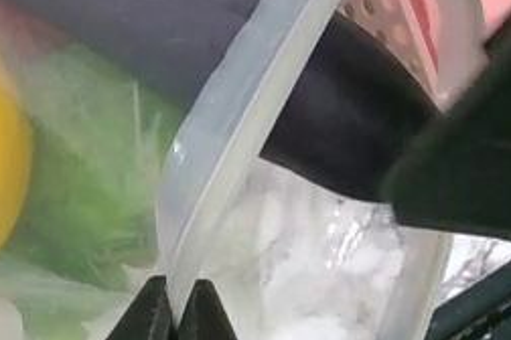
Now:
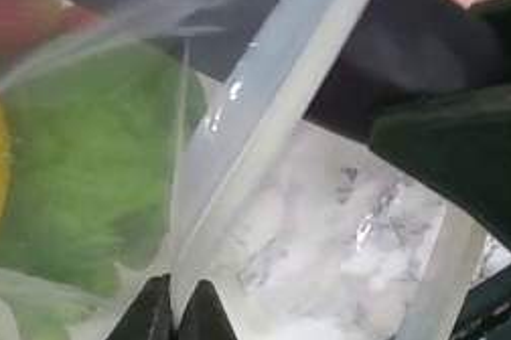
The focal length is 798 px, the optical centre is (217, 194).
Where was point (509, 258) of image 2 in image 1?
out of view
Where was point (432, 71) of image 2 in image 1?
moved
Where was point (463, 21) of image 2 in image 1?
moved
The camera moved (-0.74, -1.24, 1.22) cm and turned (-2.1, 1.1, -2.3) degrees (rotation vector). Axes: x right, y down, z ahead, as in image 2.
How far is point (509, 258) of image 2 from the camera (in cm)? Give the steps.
In image 1: out of view, so can't triangulate
Depth ≈ 45.8 cm
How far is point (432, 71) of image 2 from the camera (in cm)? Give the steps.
In image 1: it moved, so can't triangulate
Depth ≈ 18.8 cm
